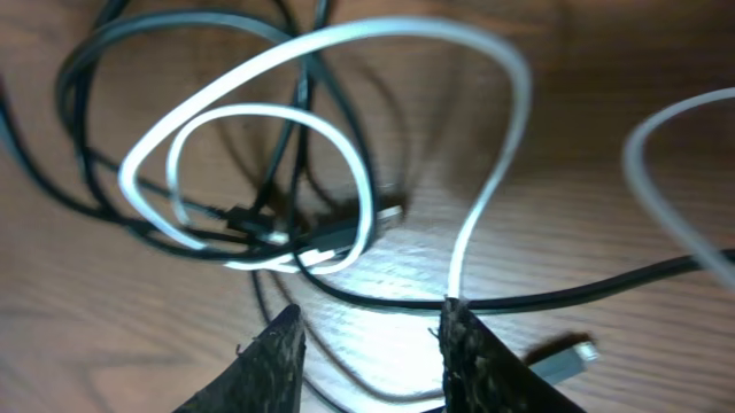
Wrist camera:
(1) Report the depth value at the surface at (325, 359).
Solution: ~0.187 metres
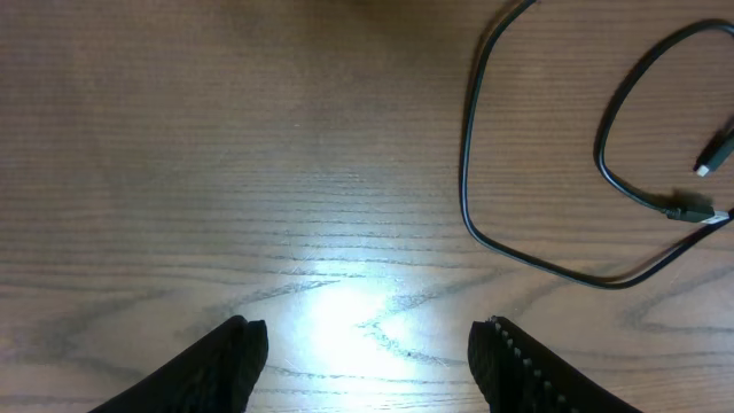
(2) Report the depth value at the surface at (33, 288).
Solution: ~0.223 metres
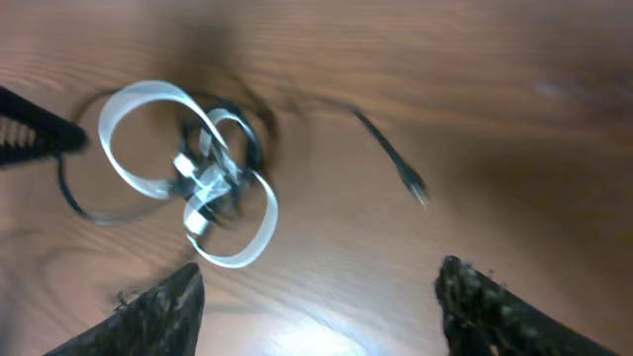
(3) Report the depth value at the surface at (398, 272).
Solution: ~0.249 metres
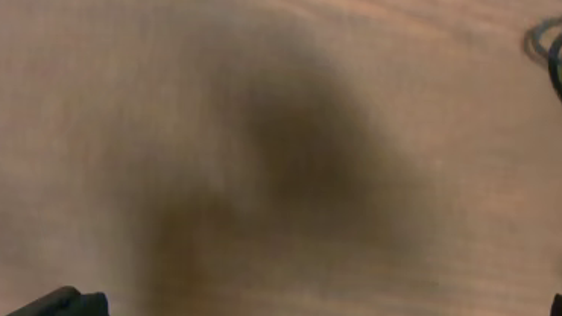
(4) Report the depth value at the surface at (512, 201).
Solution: ~0.260 metres
